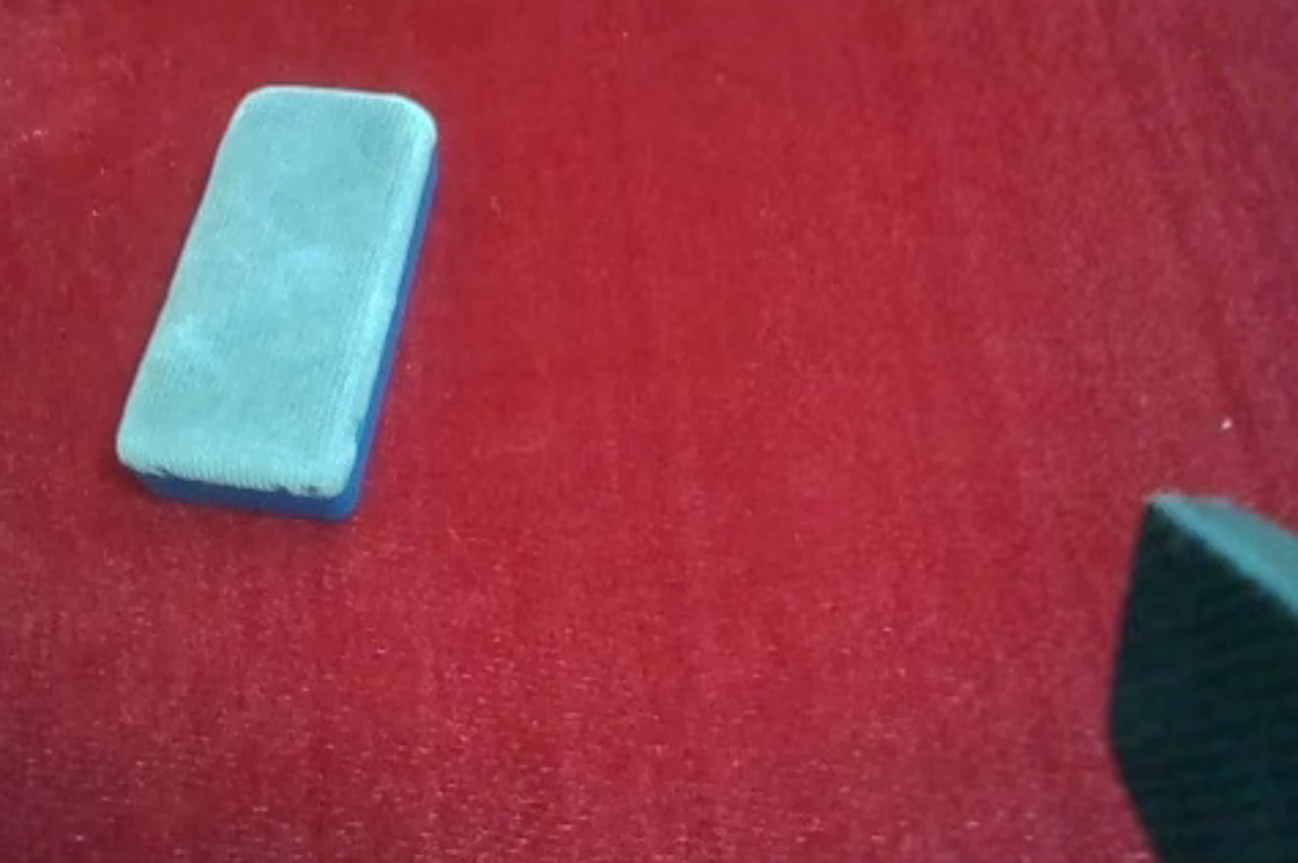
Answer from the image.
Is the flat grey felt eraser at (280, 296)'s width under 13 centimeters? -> Yes.
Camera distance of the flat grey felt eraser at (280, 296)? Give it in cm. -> 40.0
